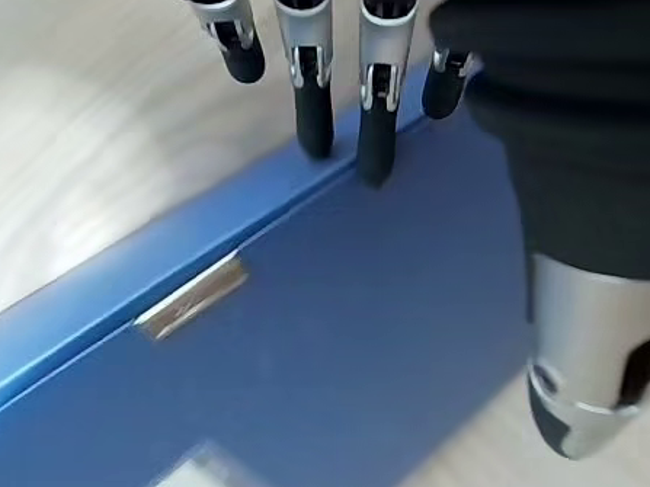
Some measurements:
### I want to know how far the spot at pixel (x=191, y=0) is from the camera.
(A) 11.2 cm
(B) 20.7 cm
A

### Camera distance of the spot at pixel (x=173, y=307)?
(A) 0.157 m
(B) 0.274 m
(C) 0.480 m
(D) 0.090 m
A

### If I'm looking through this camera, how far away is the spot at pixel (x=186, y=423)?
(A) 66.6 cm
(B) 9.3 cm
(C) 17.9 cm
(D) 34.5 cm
C

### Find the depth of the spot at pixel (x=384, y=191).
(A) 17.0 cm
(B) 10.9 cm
A

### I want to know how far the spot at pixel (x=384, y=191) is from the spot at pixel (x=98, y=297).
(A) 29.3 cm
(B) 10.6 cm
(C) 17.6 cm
B

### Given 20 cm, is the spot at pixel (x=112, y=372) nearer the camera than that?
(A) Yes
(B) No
A

